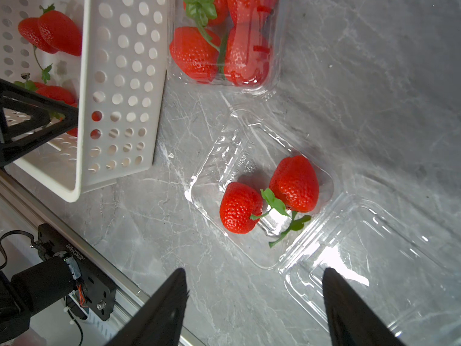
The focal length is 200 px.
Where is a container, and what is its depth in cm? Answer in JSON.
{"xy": [398, 262], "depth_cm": 15.8}
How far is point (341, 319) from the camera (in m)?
0.076
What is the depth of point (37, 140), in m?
0.177
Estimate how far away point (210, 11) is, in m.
0.157
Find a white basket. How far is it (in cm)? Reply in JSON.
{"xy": [115, 78], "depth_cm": 17.6}
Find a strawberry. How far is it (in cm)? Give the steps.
Pixel: (241, 203)
Endpoints: (221, 202), (255, 214)
Size in pixels = √((255 - 221)² + (214 - 202)²) = 36 px
True size ≈ 3.2 cm
Distance from the camera = focal length × true size / size in pixels = 200 × 3.2 / 36 = 17.8 cm
